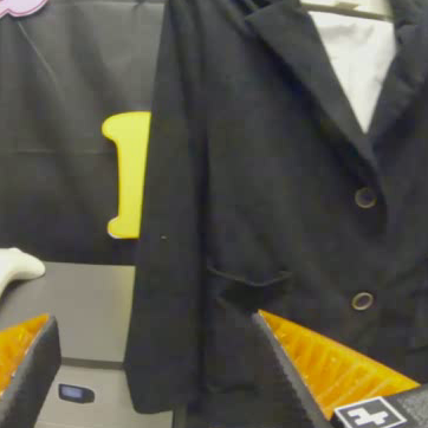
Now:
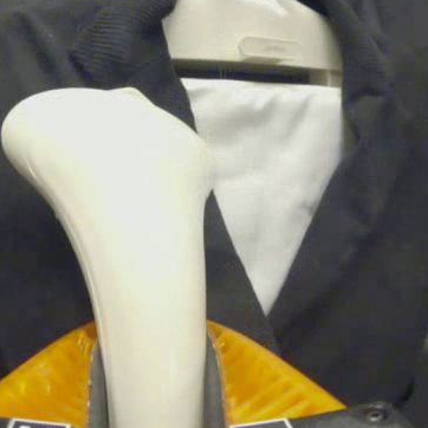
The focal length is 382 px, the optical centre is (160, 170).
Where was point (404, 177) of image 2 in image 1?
out of view
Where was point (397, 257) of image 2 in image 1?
out of view
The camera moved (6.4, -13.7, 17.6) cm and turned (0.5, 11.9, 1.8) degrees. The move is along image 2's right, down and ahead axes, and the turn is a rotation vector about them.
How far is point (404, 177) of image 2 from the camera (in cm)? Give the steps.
Same point in image 1: out of view, so can't triangulate
Depth ≈ 22.2 cm
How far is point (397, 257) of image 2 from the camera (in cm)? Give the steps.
Same point in image 1: out of view, so can't triangulate
Depth ≈ 22.2 cm
